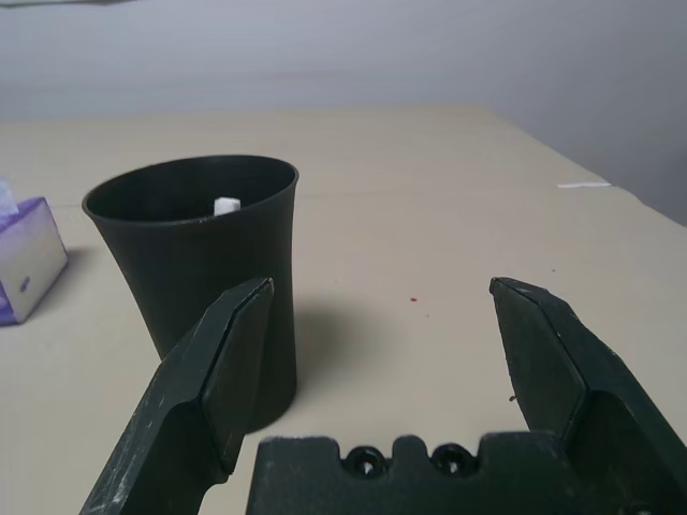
Question: From where this photo was taken, how far away is the spot at (x=508, y=26), in centimeters?
Answer: Maybe 110.3 centimetres.

Question: From where this photo was taken, how far away is the black cup at (x=199, y=269), in centimeters?
Answer: Maybe 14.9 centimetres.

Question: From where this photo was taken, how far away is the spot at (x=660, y=371), in centimeters?
Answer: Maybe 22.4 centimetres.

